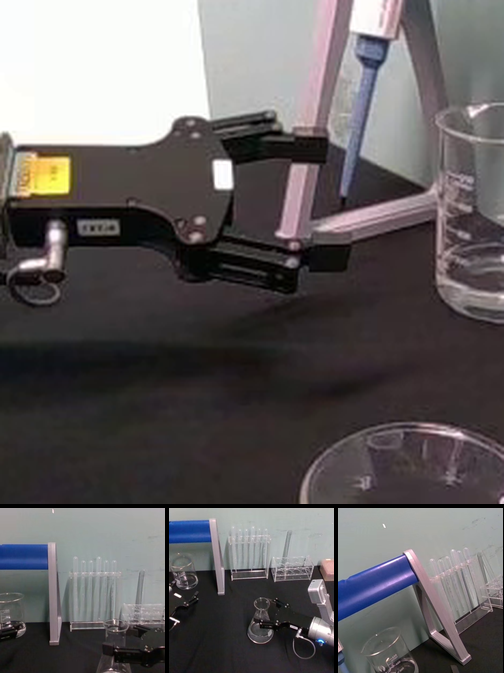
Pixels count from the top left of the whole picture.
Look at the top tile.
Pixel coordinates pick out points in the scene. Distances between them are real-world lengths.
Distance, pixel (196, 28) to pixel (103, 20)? 11.1 cm
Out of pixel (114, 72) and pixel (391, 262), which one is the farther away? pixel (114, 72)
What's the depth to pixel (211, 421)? 43.3 cm
